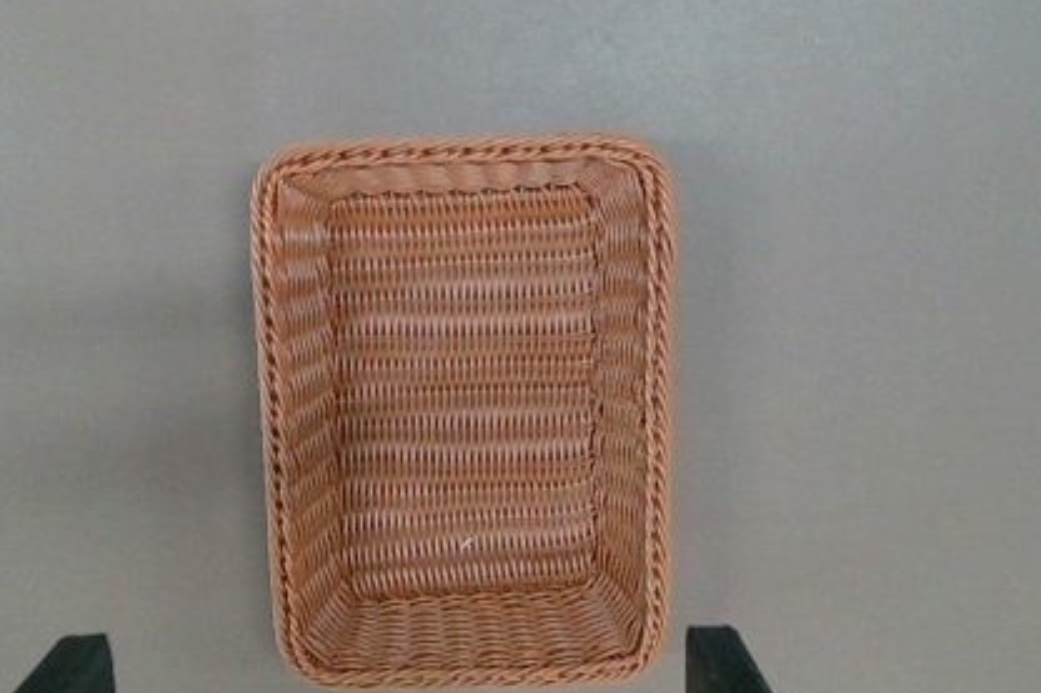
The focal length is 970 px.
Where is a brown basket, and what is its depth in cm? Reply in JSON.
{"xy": [464, 296], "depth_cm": 61.6}
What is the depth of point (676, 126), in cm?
60.0
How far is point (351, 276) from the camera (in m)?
0.616
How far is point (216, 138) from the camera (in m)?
0.606
